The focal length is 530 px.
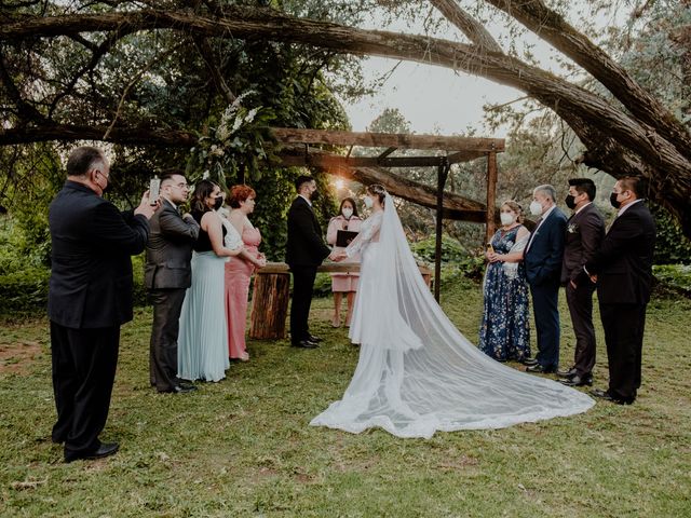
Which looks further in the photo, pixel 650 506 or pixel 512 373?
pixel 512 373

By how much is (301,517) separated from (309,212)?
16.0ft

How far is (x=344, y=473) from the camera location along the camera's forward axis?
3.36 metres

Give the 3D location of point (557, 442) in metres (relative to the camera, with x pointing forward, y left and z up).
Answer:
(3.92, -1.58, -1.37)

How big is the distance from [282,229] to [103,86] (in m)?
5.22

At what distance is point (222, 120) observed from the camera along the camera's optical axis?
6848 millimetres

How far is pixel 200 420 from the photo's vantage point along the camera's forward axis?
438 cm

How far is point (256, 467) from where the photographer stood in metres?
3.46

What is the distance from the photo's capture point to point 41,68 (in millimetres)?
9070

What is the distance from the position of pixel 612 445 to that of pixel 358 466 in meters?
1.95

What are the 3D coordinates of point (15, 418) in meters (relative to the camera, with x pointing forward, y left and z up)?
(4.34, 2.72, -1.31)

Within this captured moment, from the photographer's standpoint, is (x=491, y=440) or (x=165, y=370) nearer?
(x=491, y=440)

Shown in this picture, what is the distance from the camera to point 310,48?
10953mm

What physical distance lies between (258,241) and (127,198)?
19.0 feet

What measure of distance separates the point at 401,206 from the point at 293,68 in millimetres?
10155

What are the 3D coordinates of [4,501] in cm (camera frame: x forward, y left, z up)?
(296, 191, -136)

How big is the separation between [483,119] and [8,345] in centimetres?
973

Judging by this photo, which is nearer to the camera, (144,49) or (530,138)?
(144,49)

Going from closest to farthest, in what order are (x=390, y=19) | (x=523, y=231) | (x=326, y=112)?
(x=523, y=231) → (x=390, y=19) → (x=326, y=112)

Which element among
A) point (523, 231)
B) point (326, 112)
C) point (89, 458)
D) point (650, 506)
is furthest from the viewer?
point (326, 112)

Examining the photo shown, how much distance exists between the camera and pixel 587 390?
17.7 ft

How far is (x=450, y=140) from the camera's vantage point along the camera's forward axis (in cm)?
822

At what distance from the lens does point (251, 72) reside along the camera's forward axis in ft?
36.0
